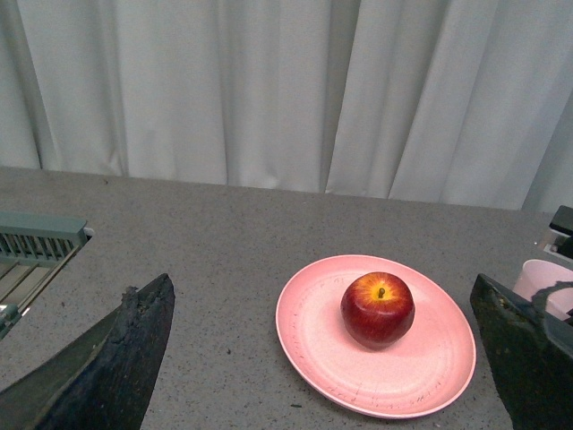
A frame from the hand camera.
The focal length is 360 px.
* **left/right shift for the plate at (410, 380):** 5 in right.
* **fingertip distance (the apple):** 12 in.
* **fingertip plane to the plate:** 7 in.
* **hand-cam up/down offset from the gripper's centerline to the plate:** 11 in down.
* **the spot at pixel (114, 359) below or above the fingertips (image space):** Below.
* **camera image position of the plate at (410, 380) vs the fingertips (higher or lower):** Lower.
